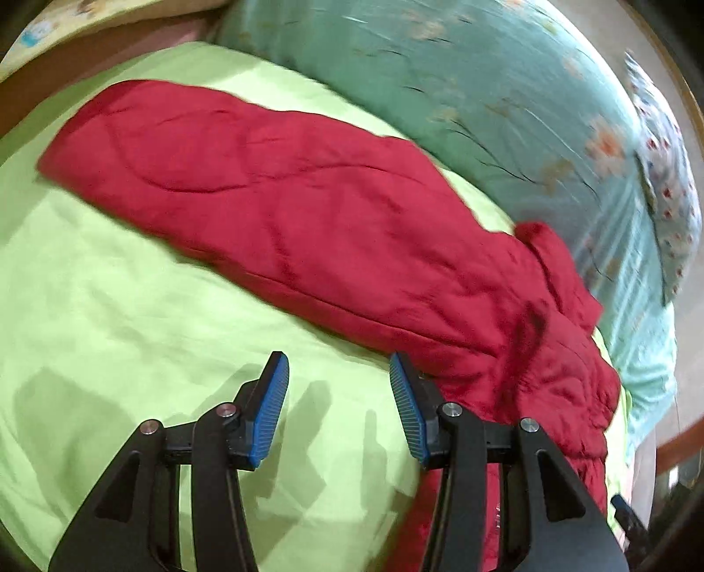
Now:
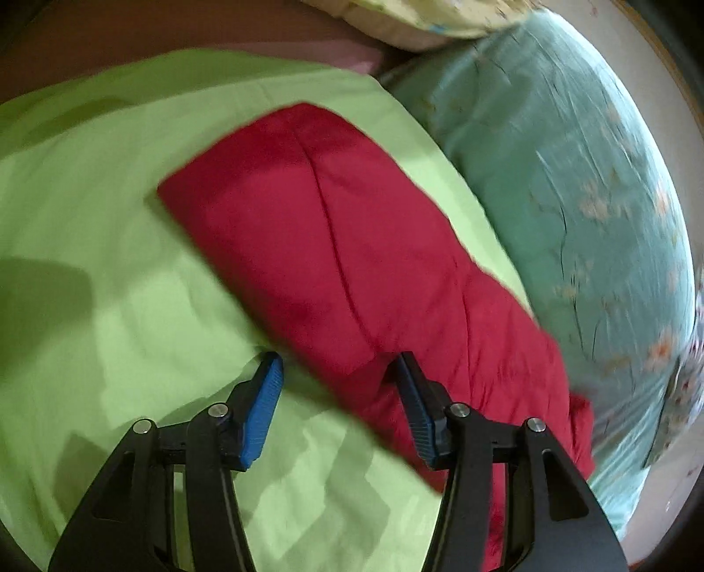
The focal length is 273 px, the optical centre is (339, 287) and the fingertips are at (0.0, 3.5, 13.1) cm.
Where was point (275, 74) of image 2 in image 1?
[104, 81]
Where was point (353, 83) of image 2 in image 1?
[171, 53]
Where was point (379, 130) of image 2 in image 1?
[190, 73]
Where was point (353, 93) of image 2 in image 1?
[170, 59]
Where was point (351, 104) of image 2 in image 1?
[165, 67]
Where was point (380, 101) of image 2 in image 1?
[196, 53]
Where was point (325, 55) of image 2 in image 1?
[146, 49]
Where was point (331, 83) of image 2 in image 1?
[147, 62]
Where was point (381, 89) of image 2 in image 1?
[201, 45]
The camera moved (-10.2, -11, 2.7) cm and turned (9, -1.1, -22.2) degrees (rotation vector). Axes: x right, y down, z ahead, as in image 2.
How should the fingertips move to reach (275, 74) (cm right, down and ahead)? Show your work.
In image 1: (104, 81)
Lens distortion: too large to triangulate
Estimated depth ~ 13.9 cm
Right of the camera ~ -4.3 cm
Down from the camera ~ -14.4 cm
Offset = (right, down, depth) - fingertips = (-4.3, -14.4, 13.9) - (0.0, 3.5, 13.1) = (-4.3, -17.9, 0.8) cm
Between the fingers? no
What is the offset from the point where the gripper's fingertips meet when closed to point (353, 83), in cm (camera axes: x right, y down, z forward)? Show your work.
In image 1: (171, 53)
Lens distortion: too large to triangulate
Estimated depth ~ 19.2 cm
Right of the camera ~ 1.2 cm
Down from the camera ~ -18.1 cm
Offset = (right, down, depth) - fingertips = (1.2, -18.1, 19.2) - (0.0, 3.5, 13.1) = (1.2, -21.6, 6.1) cm
Between the fingers? no
